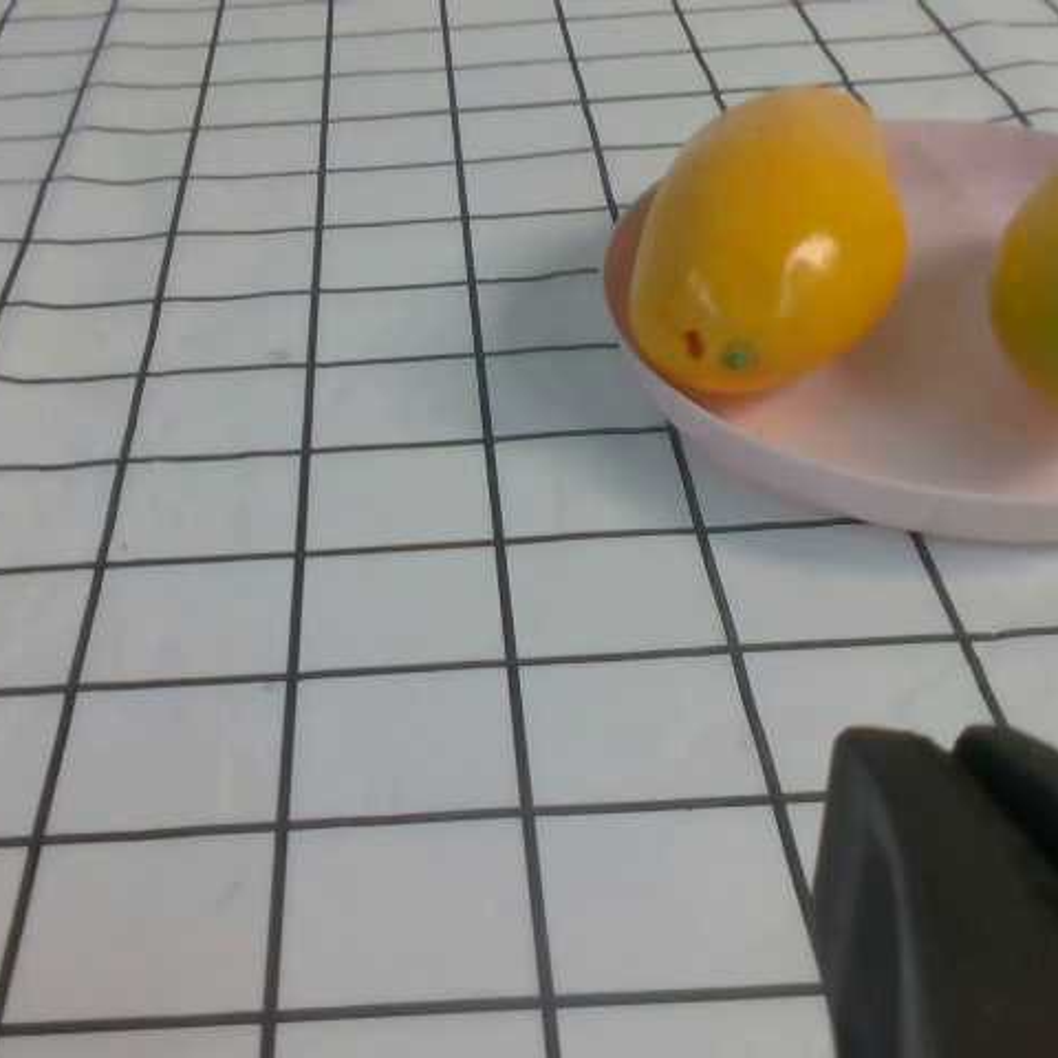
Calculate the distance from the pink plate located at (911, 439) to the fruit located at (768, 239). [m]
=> Roughly 0.068 m.
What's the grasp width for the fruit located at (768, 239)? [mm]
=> 62 mm
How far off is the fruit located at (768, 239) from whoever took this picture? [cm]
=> That's 30.6 cm.
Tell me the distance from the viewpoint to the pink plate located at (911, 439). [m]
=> The camera is 0.335 m from the pink plate located at (911, 439).
